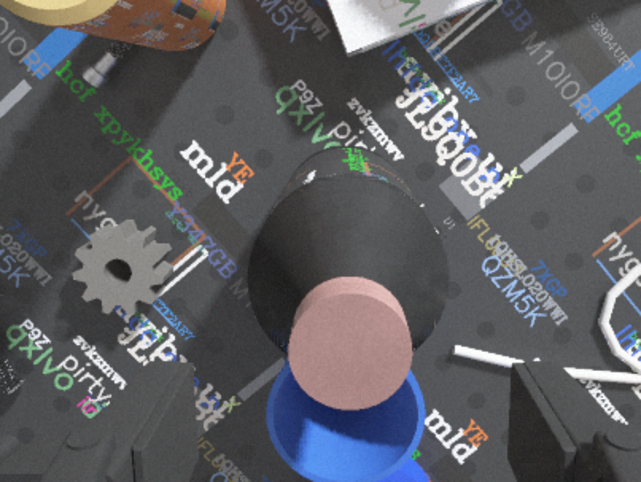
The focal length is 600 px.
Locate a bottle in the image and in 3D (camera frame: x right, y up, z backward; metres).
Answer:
(347,241), at (0.008, 0.000, -0.171)

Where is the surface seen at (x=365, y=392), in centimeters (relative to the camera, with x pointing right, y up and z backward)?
(1.1, -3.7, -14.9)

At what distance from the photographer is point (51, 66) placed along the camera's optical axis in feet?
1.002

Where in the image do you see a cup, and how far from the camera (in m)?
(342, 433), 0.297 m

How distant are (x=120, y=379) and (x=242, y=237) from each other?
0.109 metres

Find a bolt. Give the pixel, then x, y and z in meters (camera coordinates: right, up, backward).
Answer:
[104, 64], at (-0.107, 0.088, -0.295)

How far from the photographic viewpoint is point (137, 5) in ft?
0.616

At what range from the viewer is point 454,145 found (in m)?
0.308

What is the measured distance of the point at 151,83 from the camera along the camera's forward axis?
0.306m

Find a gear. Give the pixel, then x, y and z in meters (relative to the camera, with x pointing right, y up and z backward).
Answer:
[110,272], at (-0.110, -0.016, -0.319)

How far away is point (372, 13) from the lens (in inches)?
10.41

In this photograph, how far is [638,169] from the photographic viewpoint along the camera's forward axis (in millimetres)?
308

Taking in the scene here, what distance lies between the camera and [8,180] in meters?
0.322

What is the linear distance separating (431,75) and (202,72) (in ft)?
0.386

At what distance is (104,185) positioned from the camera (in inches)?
12.61

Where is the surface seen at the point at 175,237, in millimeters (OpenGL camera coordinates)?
(-78, 2, -326)
